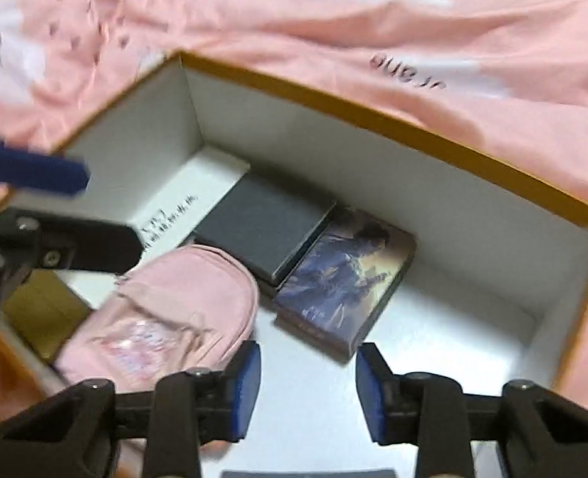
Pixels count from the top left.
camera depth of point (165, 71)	31.0 centimeters
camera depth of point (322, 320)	27.9 centimeters
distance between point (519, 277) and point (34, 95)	47.9 centimeters
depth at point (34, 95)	42.9 centimeters
